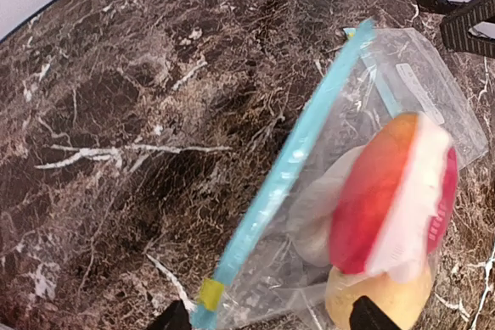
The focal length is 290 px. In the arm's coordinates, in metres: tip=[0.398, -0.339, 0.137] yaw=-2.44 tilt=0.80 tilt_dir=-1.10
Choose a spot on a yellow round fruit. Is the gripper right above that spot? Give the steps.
Yellow round fruit: at (402, 300)
Where the gripper would land: (232, 288)
Offset right in the image ≈ 0.084 m
Offset up in the image ≈ -0.008 m
Image right, in the arm's axes = (cos(yaw), sin(yaw)) = (cos(-2.44), sin(-2.44)) = (-0.764, -0.645)
Image up, in the arm's axes = (-sin(yaw), cos(yaw)) = (0.645, -0.764)
Move = offset right * image right + offset up * image up = 0.084 * (-0.764, -0.645) + (-0.008) * (0.645, -0.764) = (-0.069, -0.048) m
Target = tip + move = (0.398, -0.339) + (-0.069, -0.048) = (0.329, -0.387) m
Distance to move = sqrt((-0.069)^2 + (-0.048)^2) = 0.084 m
Lined up (within 0.02 m)? 0.084 >= 0.02, so no
